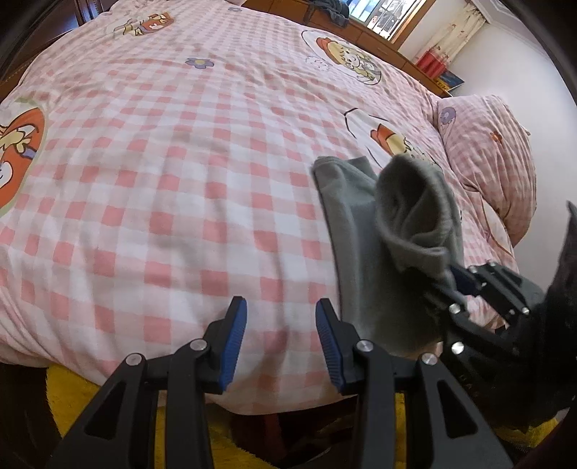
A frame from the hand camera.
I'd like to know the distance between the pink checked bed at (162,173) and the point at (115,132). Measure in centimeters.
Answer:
8.1 centimeters
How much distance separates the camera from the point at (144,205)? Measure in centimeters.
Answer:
13.2 centimeters
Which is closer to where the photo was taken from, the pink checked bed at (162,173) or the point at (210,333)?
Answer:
the point at (210,333)
